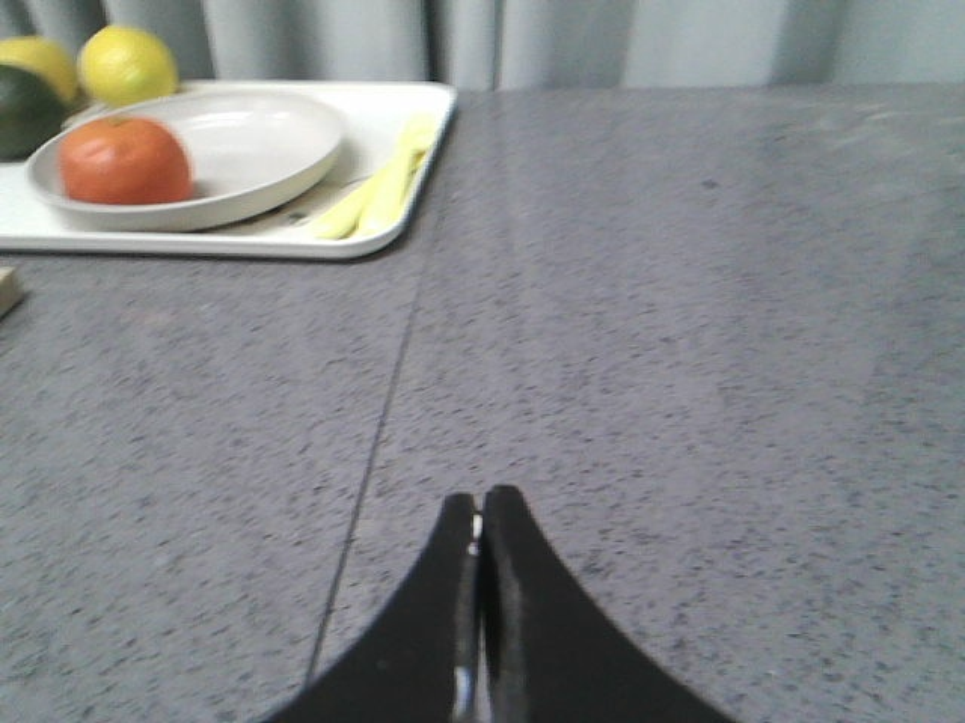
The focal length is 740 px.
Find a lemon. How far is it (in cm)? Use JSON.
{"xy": [125, 64], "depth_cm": 56.5}
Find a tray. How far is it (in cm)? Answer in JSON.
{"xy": [373, 109], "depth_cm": 60.9}
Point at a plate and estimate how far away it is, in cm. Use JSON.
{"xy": [260, 146], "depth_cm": 55.3}
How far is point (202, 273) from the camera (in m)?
0.415
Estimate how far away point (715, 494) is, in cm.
27.2
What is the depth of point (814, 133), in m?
0.551
